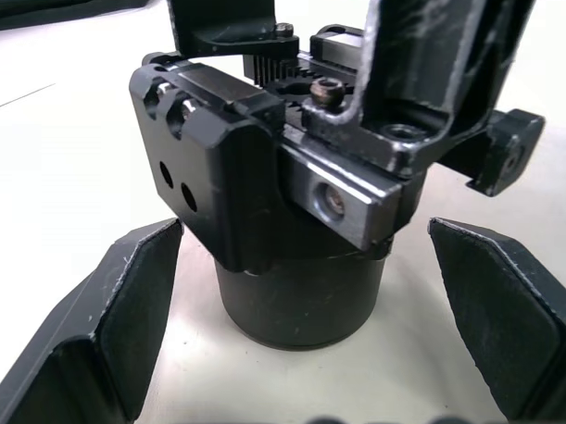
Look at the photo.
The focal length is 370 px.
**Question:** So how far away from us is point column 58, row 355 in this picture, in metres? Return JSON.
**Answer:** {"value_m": 0.053}

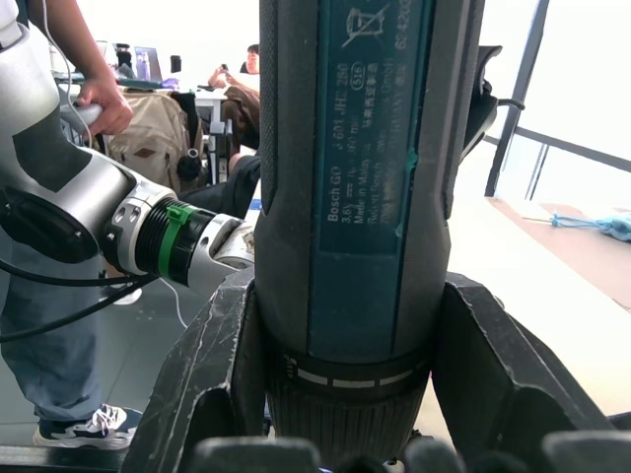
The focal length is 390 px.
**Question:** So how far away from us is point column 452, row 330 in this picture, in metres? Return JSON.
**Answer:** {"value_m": 0.073}

